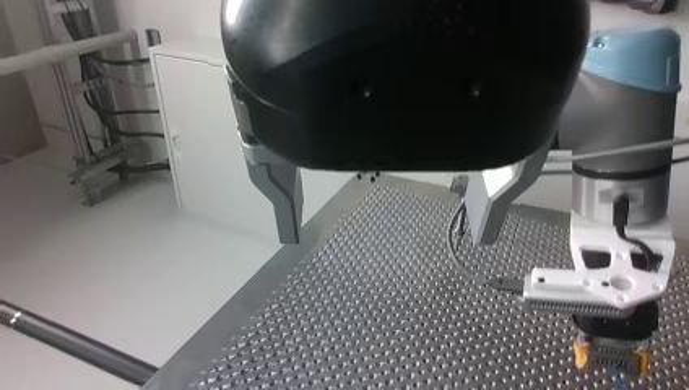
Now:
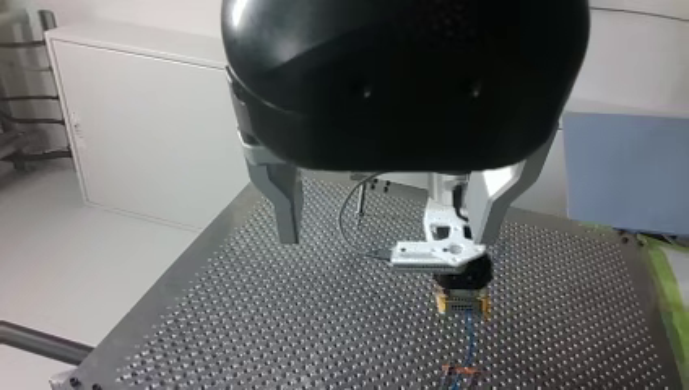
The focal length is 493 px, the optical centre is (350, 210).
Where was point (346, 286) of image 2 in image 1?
[445, 317]
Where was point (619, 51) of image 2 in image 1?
out of view
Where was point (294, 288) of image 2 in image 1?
[382, 315]
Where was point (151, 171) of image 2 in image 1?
[242, 183]
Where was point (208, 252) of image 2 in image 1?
[288, 268]
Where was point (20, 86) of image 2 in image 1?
[127, 102]
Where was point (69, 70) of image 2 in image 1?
[169, 84]
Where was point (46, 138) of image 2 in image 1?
[148, 151]
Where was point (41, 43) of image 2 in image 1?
[147, 60]
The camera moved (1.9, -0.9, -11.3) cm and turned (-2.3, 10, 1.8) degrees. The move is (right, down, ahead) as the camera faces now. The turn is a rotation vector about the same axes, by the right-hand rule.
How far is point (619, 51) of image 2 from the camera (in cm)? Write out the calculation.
Match in image 1: out of view, so can't triangulate
Depth by eye: about 155.8 cm
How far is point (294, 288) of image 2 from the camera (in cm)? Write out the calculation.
Match in image 1: (382, 315)
Lens distortion: small
With the camera's turn undone = (382, 315) rotated by (2.3, -10, -1.8) degrees = (299, 295)
Disparity in y = 295 - 288 = 7 px, too small to triangulate
Depth by eye: about 79.2 cm
